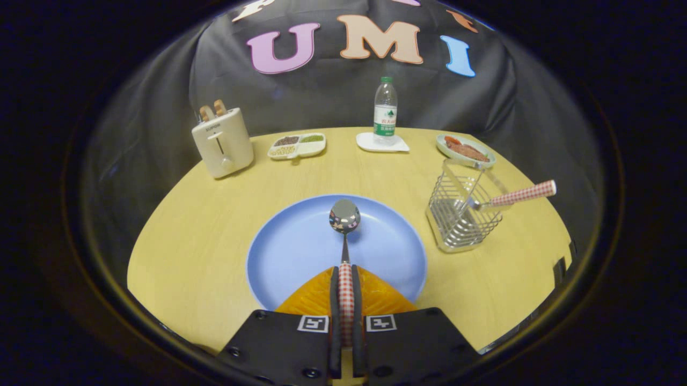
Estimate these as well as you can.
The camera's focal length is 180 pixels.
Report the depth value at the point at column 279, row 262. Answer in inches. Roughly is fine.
8 in
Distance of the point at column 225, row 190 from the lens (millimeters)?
337 mm
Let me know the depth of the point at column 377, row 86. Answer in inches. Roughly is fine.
21 in
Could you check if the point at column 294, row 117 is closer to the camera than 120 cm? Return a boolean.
True
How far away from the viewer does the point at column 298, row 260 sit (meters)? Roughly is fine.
0.20 m
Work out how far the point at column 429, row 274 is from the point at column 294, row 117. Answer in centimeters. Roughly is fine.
74 cm
